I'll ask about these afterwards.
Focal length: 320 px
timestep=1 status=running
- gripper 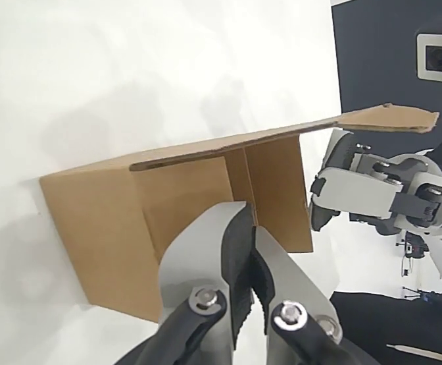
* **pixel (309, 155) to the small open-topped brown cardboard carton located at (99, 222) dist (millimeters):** 359
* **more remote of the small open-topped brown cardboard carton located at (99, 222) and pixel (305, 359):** small open-topped brown cardboard carton located at (99, 222)
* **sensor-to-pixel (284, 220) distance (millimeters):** 183
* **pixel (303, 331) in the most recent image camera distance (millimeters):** 75
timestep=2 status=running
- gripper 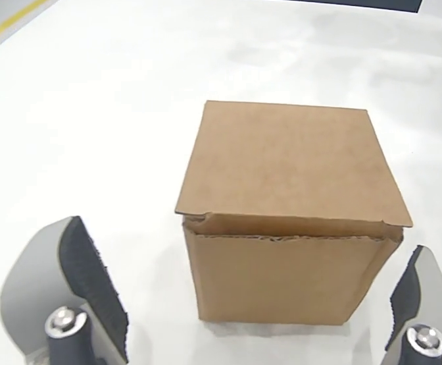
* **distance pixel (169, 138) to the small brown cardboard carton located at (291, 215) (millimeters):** 204
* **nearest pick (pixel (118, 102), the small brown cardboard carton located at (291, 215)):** small brown cardboard carton located at (291, 215)
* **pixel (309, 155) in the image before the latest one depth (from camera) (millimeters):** 456
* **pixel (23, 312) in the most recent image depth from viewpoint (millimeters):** 83
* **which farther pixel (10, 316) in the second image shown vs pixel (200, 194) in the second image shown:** pixel (200, 194) in the second image shown
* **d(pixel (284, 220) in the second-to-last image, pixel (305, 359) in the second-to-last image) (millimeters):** 117
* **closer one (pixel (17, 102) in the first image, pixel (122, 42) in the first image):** pixel (17, 102) in the first image
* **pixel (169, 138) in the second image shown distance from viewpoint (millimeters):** 286
